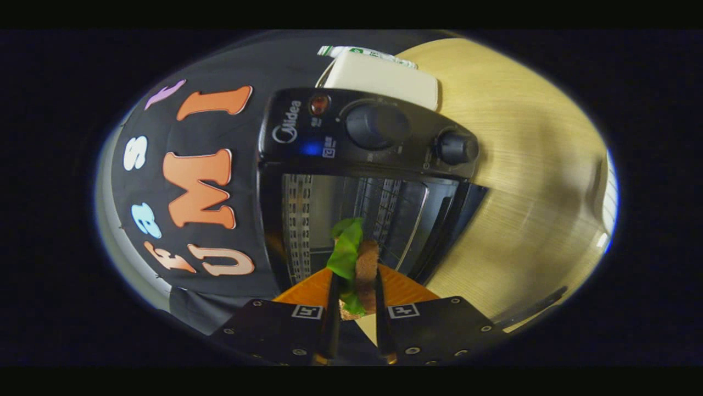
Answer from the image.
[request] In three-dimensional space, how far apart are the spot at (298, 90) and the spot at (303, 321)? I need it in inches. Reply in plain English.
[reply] The distance separating the spot at (298, 90) and the spot at (303, 321) is roughly 5.6 in.
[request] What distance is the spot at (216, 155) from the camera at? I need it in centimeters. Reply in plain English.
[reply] From where the picture was taken, the spot at (216, 155) is about 42.7 cm away.
